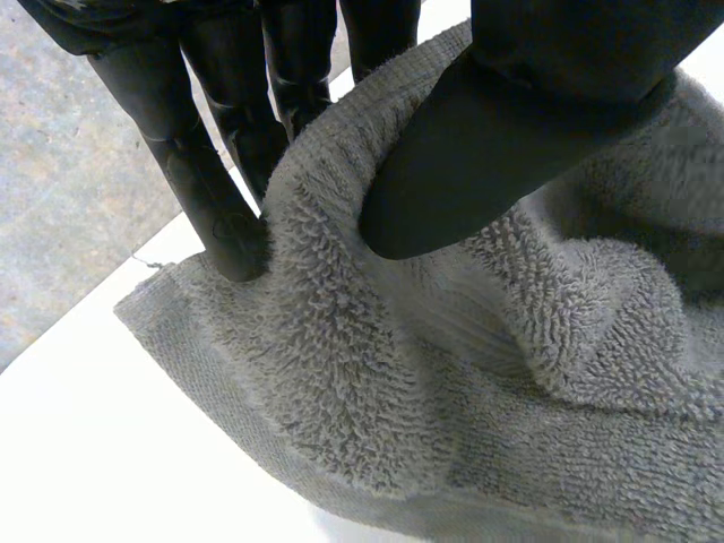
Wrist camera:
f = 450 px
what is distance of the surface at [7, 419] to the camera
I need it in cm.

48.9 cm or so.

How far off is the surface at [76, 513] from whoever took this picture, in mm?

378 mm, roughly.

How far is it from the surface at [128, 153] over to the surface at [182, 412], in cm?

approx 34.2 cm

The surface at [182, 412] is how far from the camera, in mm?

402 mm from the camera.

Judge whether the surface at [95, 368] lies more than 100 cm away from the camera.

No.

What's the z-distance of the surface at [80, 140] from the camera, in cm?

Roughly 52.2 cm.

